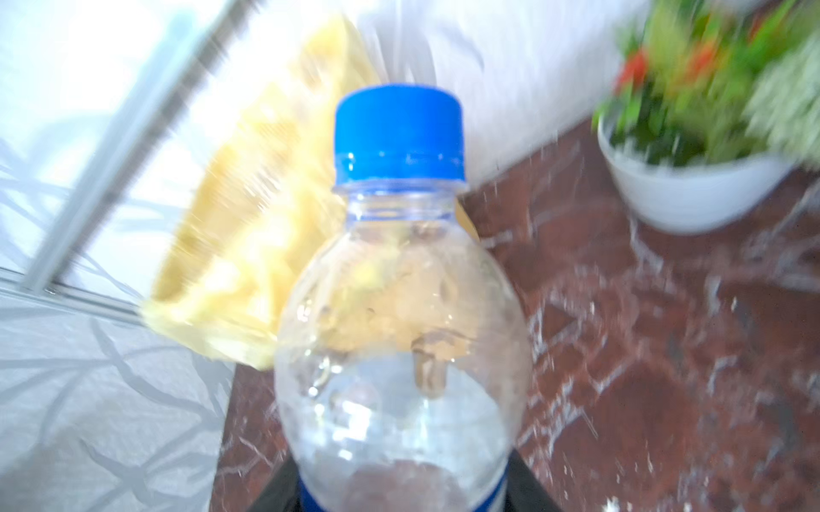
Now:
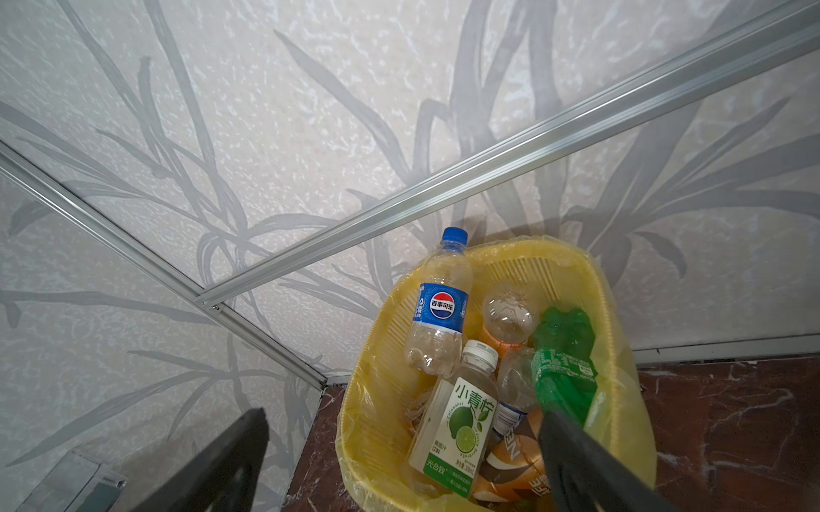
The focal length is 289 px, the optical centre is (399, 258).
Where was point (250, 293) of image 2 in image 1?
[89, 259]
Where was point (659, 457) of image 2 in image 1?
[501, 239]
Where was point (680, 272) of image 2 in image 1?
[480, 66]
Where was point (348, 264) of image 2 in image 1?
[182, 172]
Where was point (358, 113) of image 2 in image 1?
out of view
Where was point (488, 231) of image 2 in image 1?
hidden
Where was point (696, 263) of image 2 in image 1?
[487, 49]
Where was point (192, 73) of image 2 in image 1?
out of view
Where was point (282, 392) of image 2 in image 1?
[190, 362]
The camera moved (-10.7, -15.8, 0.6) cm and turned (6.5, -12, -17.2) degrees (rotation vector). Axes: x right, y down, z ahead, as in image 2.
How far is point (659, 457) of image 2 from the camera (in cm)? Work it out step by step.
Match in image 1: (501, 239)
Lens distortion: small, but non-square pixels can throw off triangulation
Depth by eye ≈ 36.1 cm
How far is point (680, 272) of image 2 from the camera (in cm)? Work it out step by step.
Match in image 1: (480, 66)
Lens distortion: small, but non-square pixels can throw off triangulation
Depth by eye ≈ 36.0 cm
